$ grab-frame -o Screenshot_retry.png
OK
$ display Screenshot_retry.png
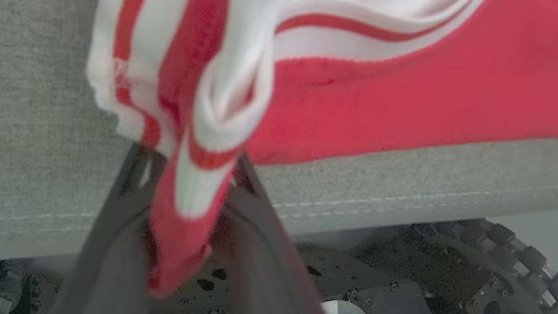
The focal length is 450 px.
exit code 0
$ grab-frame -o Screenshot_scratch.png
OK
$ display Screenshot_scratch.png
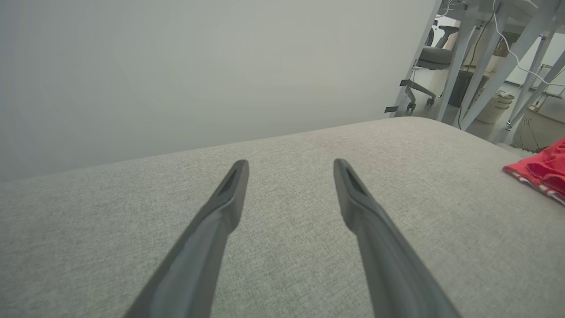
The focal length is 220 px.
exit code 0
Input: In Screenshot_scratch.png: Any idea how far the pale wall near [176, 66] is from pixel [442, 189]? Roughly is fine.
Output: 447 millimeters
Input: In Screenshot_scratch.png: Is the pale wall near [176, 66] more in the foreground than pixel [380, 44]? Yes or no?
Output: yes
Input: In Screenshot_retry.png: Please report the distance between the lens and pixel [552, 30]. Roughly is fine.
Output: 184 millimeters
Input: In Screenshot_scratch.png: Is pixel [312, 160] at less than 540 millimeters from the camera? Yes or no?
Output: yes
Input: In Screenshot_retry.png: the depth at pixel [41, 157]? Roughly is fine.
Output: 118 millimeters
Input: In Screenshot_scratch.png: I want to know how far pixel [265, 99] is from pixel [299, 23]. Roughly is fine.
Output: 173 millimeters
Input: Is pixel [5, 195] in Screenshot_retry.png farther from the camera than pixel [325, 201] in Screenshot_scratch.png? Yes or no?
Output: no
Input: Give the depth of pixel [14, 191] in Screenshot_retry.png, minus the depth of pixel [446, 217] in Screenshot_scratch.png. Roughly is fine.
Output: -78 millimeters
